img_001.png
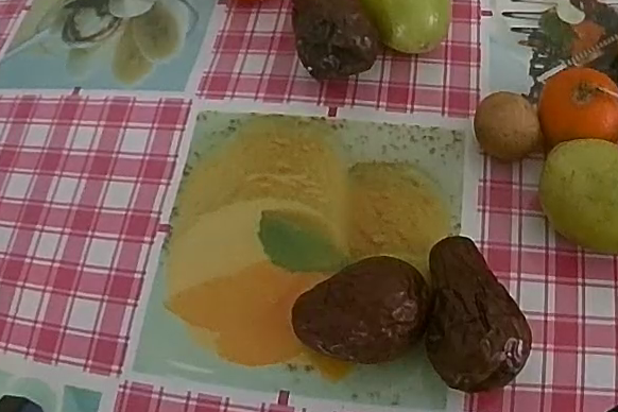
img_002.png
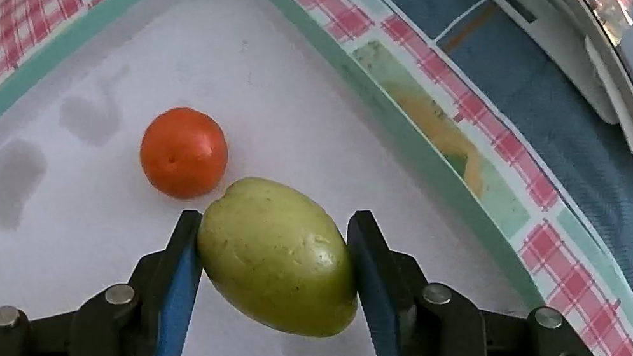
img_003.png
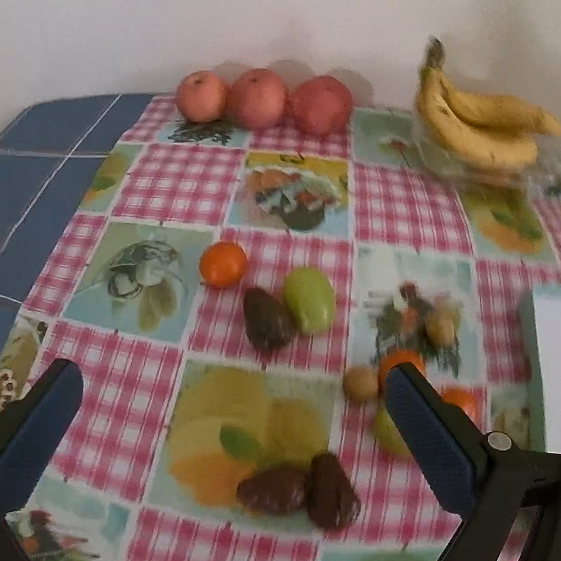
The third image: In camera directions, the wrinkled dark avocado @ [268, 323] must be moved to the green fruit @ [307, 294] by 3.0 cm right, 1.8 cm up and 1.8 cm forward.
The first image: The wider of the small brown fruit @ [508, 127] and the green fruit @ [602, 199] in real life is the green fruit.
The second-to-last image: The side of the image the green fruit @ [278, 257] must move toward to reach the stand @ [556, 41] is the right.
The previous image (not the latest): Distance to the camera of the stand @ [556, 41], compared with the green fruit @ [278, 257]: farther.
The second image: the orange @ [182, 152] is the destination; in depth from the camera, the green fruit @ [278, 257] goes farther
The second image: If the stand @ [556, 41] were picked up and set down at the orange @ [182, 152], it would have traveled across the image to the left.
